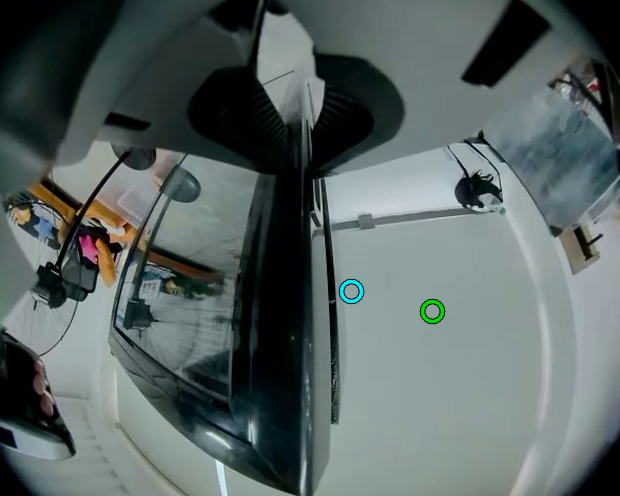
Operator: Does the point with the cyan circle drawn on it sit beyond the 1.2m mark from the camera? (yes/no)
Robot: no
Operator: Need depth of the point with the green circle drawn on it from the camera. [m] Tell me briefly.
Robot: The point with the green circle drawn on it sits about 0.549m away.
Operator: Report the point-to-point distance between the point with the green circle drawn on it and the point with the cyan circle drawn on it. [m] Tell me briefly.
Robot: Estimated: 0.359m.
